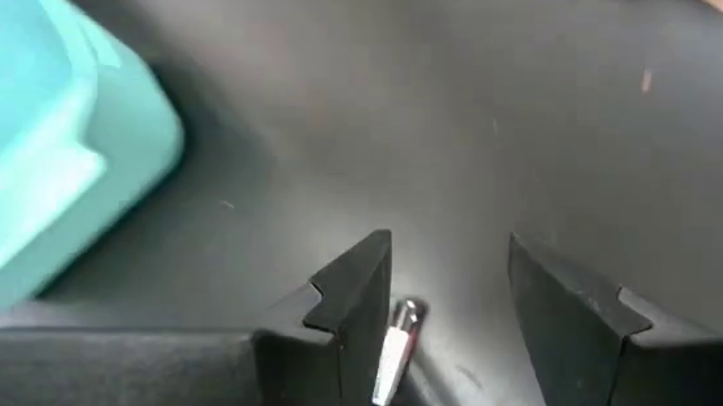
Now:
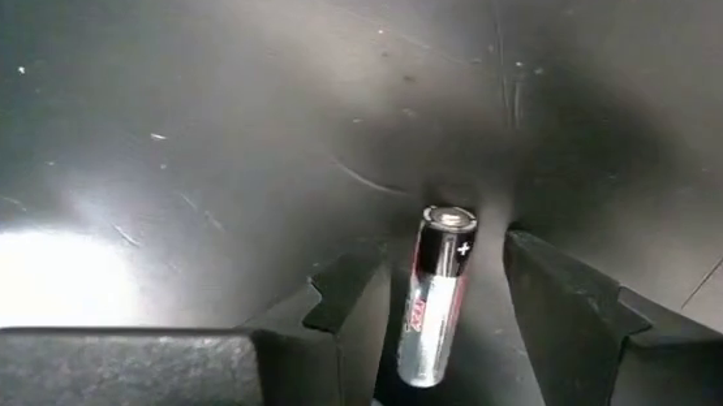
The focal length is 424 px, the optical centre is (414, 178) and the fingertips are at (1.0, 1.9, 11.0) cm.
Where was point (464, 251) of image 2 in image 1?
[415, 320]
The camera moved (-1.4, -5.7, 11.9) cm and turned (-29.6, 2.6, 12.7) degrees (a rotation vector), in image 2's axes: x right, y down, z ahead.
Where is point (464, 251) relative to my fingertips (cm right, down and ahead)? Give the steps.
Match in image 1: (415, 320)
Lens distortion: small
With the camera's turn undone = (415, 320) rotated by (29.6, -2.6, -12.7) degrees = (402, 95)
Disparity in y = 95 - 251 = -156 px
Pixels from centre = 95 - 178 = -83 px
Depth = (focal length · move down - pixels from centre · move ahead) / disparity = (424 · (-5.7) - (-83) · 11.9) / (-156) = (-2416.8 - (-987.7)) / (-156) = -1429.1 / (-156) = 9.2 cm
Right of the camera = (x - centre x) · depth / focal length = (464 - 414) · 9.2 / 424 = 1.1 cm
Down from the camera = (y - centre y) · depth / focal length = (251 - 178) · 9.2 / 424 = 1.6 cm
From the fingertips = (right, down, depth) - fingertips = (1.1, 1.6, 9.2) - (1.0, 1.9, 11.0) = (0.1, -0.3, -1.8) cm
Between the fingers? yes
